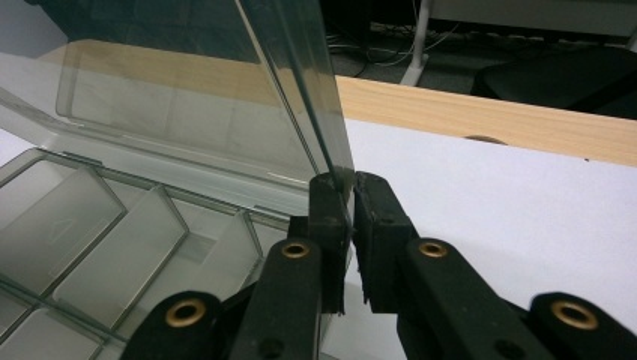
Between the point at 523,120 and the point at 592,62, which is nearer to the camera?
the point at 523,120

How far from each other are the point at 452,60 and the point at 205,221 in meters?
1.676

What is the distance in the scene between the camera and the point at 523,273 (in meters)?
0.160

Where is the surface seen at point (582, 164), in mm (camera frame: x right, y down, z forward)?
(167, -10, 205)

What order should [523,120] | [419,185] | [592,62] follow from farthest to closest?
[592,62] > [523,120] > [419,185]

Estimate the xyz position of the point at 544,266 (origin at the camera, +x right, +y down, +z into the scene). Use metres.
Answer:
(0.114, 0.044, 0.162)

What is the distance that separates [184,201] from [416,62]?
1500 millimetres

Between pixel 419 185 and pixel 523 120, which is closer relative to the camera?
pixel 419 185

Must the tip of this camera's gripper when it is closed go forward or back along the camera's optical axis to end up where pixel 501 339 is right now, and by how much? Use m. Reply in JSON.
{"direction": "back", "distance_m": 0.066}

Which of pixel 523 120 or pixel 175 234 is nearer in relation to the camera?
pixel 175 234

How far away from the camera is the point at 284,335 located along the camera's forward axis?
4.8cm

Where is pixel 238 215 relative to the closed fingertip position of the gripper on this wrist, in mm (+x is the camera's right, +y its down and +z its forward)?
(-41, 8, 21)

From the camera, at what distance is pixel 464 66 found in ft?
5.011

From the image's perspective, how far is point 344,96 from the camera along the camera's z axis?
1.049 ft

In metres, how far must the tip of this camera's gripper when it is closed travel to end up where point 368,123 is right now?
0.150

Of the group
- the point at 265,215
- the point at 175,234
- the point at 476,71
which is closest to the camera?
the point at 265,215

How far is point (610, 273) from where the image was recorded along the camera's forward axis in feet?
0.518

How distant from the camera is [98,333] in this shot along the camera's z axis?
0.140m

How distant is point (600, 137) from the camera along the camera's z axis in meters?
0.258

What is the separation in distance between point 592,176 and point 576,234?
5.0 cm

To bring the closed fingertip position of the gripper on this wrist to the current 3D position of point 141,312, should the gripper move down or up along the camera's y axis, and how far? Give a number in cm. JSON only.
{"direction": "down", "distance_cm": 5.8}

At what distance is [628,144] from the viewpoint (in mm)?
250

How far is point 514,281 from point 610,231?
6.6cm

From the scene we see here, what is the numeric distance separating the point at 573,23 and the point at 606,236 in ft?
4.863

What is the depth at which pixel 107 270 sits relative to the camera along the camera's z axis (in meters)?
0.144

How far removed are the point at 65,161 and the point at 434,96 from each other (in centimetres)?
29.2

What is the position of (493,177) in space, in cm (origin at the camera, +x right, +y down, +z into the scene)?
(11.0, -0.1, 20.4)
